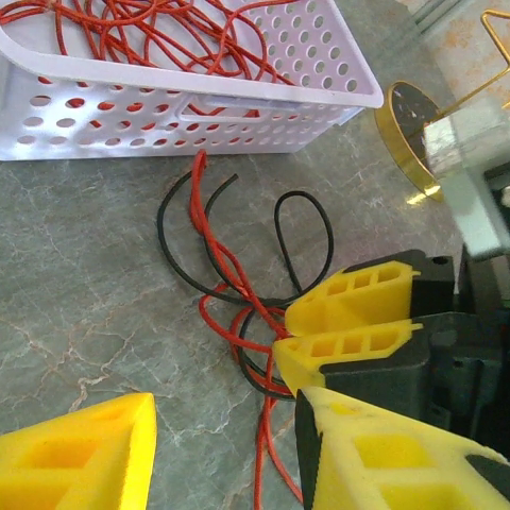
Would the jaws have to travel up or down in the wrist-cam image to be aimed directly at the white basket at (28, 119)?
up
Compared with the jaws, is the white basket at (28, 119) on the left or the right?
left
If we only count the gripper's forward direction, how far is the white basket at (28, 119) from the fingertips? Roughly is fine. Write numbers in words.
twelve centimetres
